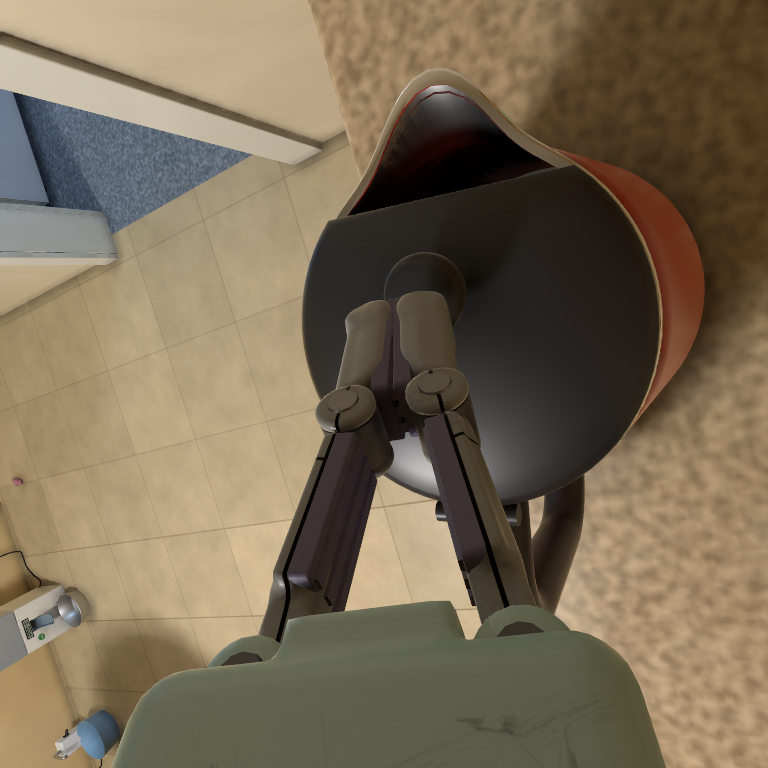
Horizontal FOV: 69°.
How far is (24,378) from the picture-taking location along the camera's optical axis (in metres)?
2.150

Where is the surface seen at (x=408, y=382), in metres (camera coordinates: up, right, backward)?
(0.000, 0.005, -0.109)

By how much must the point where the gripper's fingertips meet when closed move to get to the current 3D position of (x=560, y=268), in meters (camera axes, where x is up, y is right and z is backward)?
(0.026, 0.045, -0.026)

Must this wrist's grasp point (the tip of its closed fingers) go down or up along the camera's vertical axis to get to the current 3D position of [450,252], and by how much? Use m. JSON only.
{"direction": "up", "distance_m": 0.034}

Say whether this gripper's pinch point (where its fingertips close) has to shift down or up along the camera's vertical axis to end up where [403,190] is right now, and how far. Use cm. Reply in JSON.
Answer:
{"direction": "up", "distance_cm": 7.0}

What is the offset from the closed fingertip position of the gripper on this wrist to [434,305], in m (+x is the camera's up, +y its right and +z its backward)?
(0.012, 0.008, 0.001)

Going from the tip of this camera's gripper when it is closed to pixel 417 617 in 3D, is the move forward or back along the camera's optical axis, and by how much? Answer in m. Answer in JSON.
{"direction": "back", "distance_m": 0.067}

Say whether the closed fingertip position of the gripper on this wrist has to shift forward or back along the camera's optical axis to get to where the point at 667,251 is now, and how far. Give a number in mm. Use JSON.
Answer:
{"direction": "forward", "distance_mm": 57}

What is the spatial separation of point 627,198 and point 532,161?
0.121m

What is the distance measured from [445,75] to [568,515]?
232 mm

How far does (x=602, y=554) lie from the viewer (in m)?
0.374

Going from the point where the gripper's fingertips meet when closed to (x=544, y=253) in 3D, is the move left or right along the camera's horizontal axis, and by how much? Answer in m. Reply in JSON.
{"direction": "right", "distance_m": 0.041}

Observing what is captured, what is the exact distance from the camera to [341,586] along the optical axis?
3.49 inches

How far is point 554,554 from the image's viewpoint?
0.263 metres

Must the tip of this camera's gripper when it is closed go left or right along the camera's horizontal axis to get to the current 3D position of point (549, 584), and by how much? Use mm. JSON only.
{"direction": "right", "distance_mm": 67}

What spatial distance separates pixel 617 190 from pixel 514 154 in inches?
3.32

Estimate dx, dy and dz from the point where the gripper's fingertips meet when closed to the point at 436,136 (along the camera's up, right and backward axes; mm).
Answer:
(80, 14, -64)

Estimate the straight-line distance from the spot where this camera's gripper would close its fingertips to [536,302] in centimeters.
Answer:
5.2

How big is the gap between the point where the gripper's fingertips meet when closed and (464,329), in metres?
0.046

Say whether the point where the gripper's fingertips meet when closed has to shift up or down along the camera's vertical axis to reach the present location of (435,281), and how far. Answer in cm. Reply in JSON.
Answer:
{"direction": "up", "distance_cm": 2.2}
